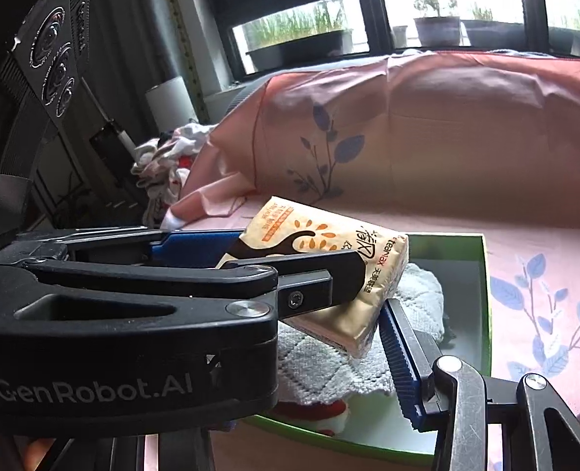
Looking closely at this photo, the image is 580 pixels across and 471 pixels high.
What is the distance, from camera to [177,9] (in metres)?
0.965

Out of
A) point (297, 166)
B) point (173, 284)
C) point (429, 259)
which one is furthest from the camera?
point (297, 166)

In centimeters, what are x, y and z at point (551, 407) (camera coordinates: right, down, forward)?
(6.5, 4.6, 4.6)

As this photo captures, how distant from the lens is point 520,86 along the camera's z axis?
11.92 inches

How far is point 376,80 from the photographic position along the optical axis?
42.0cm

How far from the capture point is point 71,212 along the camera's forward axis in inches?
72.54

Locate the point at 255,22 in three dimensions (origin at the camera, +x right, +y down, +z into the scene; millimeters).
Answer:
(-172, -910, 1069)

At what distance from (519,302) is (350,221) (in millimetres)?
252

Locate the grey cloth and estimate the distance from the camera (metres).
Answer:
(320,363), 0.178 metres

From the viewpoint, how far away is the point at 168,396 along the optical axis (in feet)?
0.135

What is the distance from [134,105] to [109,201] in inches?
42.39

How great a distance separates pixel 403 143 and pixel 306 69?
0.865 feet

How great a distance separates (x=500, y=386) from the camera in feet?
0.209

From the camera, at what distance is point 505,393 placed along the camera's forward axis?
61 millimetres

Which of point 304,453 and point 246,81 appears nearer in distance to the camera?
point 304,453

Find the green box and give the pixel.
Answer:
(481, 285)

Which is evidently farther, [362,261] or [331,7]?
[331,7]

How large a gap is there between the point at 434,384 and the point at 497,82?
1.474 feet

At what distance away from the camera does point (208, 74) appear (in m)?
1.160
